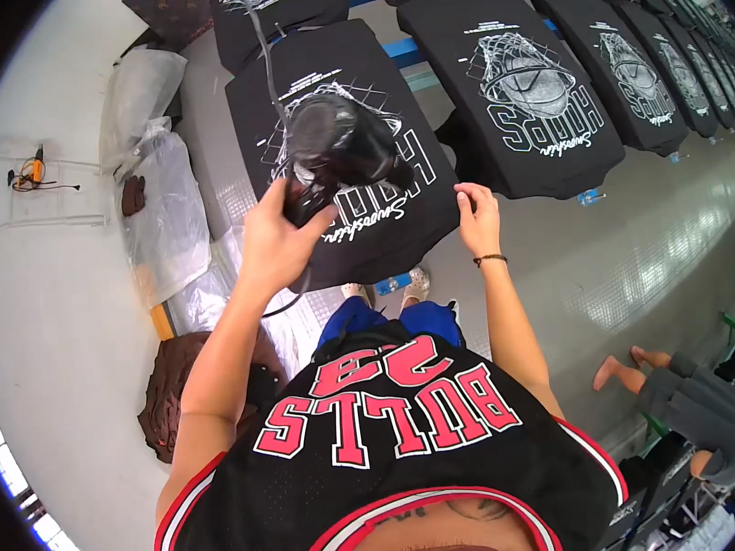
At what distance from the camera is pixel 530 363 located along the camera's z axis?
34.9cm

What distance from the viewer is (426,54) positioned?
1.774ft

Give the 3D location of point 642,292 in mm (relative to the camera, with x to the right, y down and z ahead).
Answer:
(1805, 116, 1190)

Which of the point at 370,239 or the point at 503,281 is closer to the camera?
the point at 503,281

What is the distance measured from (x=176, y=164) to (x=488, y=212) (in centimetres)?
174.4

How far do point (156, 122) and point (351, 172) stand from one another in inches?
73.56

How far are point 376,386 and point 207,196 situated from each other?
167.8cm

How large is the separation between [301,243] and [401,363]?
19.7 cm

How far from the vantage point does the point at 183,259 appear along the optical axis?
134.8cm

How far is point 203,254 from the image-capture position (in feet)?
4.401

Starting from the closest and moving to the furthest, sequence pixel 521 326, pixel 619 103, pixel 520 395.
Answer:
pixel 520 395
pixel 521 326
pixel 619 103

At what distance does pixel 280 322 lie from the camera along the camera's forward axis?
146.5 centimetres

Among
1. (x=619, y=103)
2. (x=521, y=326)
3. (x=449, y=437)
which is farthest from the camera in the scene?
(x=619, y=103)

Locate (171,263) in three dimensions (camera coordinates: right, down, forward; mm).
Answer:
(-1144, -71, 1358)

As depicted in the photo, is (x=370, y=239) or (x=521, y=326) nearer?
(x=521, y=326)

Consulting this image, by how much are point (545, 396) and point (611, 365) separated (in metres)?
1.433

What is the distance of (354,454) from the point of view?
18.7 cm

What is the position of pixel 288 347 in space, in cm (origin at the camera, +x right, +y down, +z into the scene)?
(-43.5, 39.0, 146.0)

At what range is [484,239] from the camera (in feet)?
1.366

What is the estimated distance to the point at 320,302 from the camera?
1.453 m

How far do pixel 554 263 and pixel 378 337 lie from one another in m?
1.279

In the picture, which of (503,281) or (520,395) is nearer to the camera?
(520,395)

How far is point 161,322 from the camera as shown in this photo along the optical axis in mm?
1388
